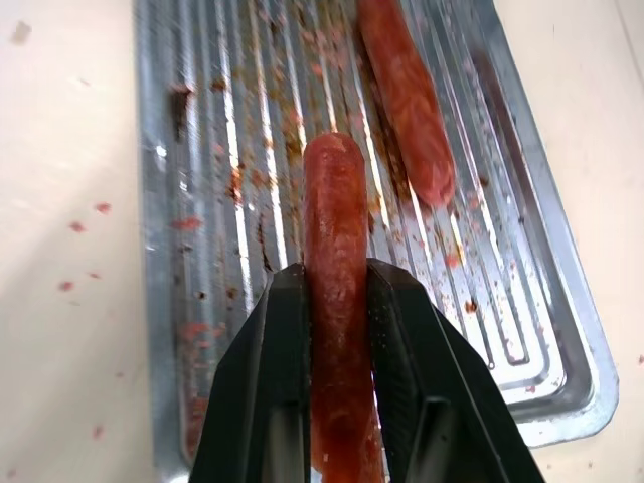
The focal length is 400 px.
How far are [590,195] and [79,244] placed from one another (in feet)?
0.64

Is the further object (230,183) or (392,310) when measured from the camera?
(230,183)

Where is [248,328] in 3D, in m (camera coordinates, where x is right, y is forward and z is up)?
(-0.012, 0.070, -0.015)

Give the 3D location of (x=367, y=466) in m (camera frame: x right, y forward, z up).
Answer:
(0.011, 0.081, -0.046)

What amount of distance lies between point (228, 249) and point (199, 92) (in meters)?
0.06

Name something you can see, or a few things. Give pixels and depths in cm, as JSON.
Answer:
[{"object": "stained ridged tray", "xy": [170, 201], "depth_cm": 13.7}, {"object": "reddish sausage", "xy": [336, 302], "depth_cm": 8.3}]

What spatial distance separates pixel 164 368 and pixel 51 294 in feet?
0.15

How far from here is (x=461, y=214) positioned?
15.0 cm

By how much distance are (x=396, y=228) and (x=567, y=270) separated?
0.07 m

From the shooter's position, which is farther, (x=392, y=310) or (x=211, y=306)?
(x=211, y=306)

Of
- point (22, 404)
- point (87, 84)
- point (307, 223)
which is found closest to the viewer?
point (307, 223)

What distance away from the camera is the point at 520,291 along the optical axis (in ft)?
0.47

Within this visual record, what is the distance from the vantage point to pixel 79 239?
0.13m

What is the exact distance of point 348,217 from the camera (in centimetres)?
8.9

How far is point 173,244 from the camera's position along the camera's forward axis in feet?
0.44

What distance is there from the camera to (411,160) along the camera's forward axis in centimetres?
14.7

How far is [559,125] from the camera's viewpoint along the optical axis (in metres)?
0.17

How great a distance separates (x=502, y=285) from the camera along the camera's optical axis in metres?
0.14
